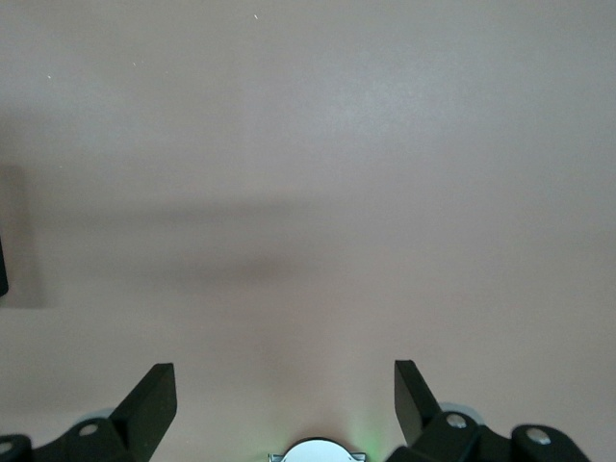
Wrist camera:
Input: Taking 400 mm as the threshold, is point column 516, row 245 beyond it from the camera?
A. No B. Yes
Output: B. Yes
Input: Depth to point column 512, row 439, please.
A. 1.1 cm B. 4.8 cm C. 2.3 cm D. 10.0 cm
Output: D. 10.0 cm
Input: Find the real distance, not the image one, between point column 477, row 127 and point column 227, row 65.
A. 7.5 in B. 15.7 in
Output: B. 15.7 in
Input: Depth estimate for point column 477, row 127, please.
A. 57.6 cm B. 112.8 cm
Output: A. 57.6 cm
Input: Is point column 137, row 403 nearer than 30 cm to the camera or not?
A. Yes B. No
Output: A. Yes
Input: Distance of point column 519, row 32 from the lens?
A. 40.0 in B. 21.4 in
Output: B. 21.4 in
